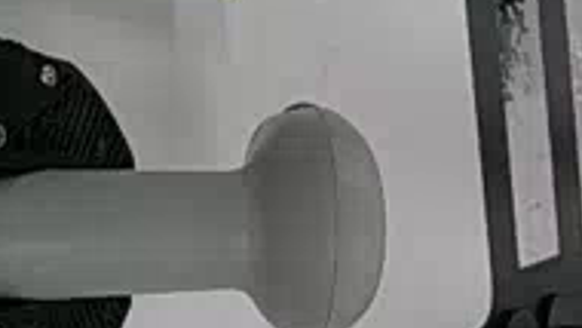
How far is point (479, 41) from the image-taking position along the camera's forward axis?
231.6 cm

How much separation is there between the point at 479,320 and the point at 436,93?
0.679 ft

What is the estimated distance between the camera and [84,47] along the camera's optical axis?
0.330m

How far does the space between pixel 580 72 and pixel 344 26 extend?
2.914 metres

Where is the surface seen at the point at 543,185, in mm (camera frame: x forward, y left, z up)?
(2625, -1021, -86)

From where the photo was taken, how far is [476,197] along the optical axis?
601 mm

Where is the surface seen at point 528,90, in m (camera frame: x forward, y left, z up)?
(2.598, -0.936, 0.288)

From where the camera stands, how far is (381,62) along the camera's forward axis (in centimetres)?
51.0

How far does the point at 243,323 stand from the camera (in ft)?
1.260

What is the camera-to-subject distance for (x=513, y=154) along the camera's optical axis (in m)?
2.435

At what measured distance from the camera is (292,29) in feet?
1.442

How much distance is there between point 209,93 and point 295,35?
0.087 m

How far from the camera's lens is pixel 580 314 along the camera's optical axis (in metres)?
2.824

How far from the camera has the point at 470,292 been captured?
576 mm

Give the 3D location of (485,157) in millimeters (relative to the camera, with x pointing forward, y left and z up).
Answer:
(2277, -675, 20)
